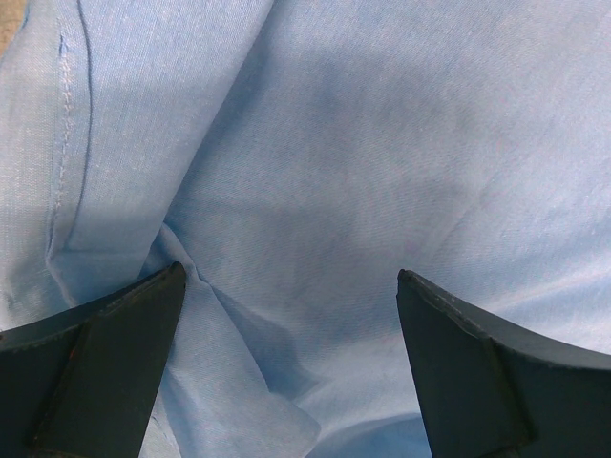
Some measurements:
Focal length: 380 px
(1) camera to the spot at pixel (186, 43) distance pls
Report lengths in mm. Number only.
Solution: 114
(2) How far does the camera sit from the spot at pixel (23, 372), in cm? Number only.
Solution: 6.6
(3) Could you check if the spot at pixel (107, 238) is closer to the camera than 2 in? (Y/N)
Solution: N.
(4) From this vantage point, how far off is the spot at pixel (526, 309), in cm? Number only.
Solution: 18.0
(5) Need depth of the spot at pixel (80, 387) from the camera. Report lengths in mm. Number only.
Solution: 82
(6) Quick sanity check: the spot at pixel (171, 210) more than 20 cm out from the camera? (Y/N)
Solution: N.
